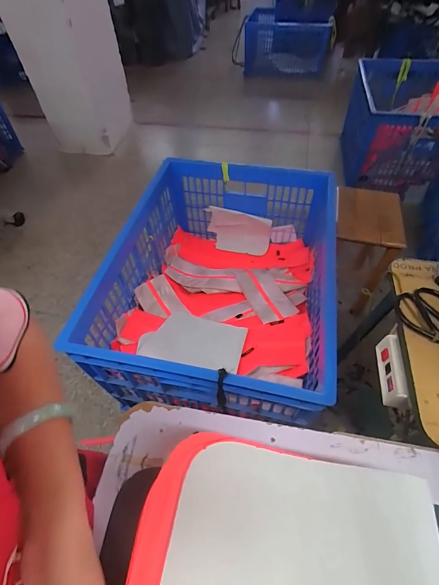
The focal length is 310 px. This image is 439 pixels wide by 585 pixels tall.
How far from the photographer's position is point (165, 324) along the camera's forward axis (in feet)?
3.258

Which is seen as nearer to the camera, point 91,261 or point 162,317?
point 162,317

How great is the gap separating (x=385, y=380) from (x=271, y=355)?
1.393 ft

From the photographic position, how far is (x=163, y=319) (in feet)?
3.266

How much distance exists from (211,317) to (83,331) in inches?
16.01

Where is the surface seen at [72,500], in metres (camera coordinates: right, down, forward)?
(-0.127, 0.179, 0.265)

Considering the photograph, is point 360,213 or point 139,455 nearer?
point 139,455

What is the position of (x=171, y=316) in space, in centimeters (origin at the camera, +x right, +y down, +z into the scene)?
(-15.8, 8.1, 102.5)

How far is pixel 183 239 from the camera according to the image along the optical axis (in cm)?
133.6

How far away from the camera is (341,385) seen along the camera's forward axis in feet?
3.822

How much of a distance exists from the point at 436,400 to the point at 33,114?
2.667 meters

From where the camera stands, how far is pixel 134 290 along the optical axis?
100.4 centimetres

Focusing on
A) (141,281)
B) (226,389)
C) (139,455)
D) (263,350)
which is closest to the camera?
(139,455)

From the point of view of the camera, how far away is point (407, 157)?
5.550 feet

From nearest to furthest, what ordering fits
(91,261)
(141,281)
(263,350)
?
(263,350) < (141,281) < (91,261)

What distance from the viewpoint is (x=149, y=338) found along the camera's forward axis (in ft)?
3.100

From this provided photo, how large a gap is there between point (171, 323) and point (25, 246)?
1133 millimetres

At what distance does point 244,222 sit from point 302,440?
0.969 meters

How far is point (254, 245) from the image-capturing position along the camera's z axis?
1337 millimetres

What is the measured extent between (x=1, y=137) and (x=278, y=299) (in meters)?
2.089

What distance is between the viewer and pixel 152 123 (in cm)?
234.0

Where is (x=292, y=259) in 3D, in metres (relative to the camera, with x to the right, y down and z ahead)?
(0.289, -0.129, 1.212)

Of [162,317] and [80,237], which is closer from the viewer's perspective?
[162,317]
